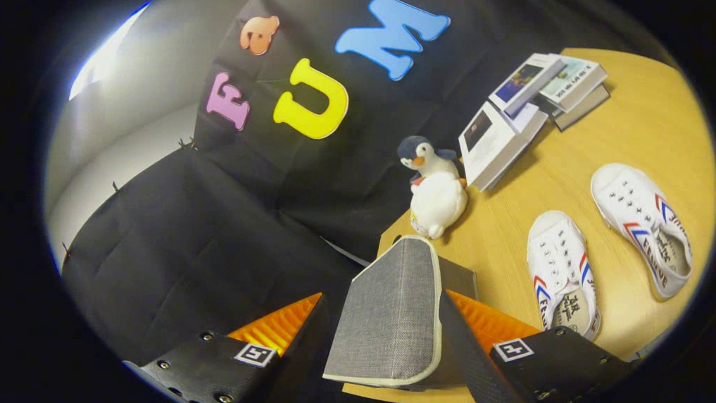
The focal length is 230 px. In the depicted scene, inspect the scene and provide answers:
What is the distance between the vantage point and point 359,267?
4.107 ft

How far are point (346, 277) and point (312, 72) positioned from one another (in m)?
1.127

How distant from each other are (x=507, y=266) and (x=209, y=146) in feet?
4.982

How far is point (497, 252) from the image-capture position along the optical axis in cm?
37.1

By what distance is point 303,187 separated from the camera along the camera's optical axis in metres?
1.134

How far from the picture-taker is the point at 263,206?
1179 mm

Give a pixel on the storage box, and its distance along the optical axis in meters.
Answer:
(460, 277), 0.338 meters

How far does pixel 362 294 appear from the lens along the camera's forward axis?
359mm

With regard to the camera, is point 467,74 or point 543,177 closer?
point 543,177

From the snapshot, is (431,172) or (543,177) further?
(431,172)

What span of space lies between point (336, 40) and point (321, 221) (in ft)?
3.272

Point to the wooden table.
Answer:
(636,119)

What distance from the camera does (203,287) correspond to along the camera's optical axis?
2.442 ft

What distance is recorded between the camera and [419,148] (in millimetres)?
612

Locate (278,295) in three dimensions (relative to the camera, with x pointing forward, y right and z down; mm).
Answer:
(931, -373, 485)

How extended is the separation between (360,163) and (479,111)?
1.749 ft

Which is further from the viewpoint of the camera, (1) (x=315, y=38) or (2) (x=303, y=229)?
(2) (x=303, y=229)

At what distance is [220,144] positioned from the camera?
1.123 m

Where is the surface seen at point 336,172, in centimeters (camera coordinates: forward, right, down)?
(102.7, -9.9, -15.0)
